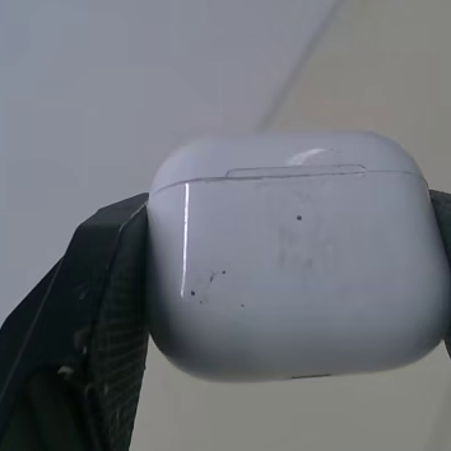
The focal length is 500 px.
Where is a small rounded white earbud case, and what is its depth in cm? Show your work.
Position in the image: (297, 259)
Endpoints: (150, 258), (444, 254)
Size in pixels = sqrt((444 - 150)^2 + (258 - 254)^2) = 294 px
Real size: about 5.0 cm
Distance from the camera = focal length * real size / size in pixels = 500 * 5.0 / 294 = 8.5 cm
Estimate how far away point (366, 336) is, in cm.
7.7
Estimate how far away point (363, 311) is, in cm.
7.7
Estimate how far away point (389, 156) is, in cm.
9.3
